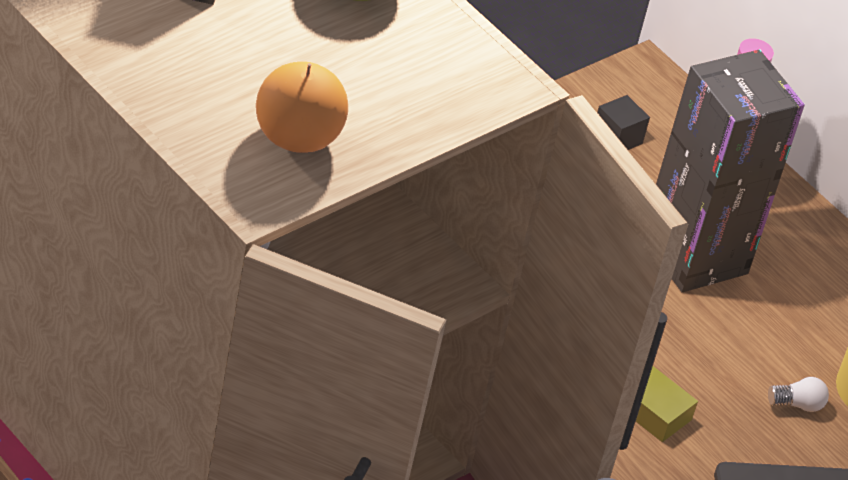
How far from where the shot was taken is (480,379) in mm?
2361

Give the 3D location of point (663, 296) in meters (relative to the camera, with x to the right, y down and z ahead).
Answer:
(0.167, 0.039, 2.126)

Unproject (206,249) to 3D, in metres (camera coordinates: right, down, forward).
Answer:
(-0.146, 0.006, 2.040)

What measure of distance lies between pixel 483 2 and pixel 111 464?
1.993 meters

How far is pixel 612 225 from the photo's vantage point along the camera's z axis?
7.015 ft

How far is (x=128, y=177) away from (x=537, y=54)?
6.807 feet

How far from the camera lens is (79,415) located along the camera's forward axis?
89.98 inches

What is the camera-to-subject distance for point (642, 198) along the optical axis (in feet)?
6.869

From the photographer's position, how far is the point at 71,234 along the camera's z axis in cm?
218.5

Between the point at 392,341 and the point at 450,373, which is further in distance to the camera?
the point at 450,373

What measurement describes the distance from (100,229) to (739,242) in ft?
2.216

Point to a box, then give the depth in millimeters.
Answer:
[727, 163], 2512 millimeters

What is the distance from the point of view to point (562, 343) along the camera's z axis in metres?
2.245

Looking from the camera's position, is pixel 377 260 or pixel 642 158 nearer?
pixel 377 260

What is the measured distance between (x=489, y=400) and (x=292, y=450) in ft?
1.020

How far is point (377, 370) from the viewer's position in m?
2.011

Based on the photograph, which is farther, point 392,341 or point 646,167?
point 646,167

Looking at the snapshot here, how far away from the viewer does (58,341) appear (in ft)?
7.436
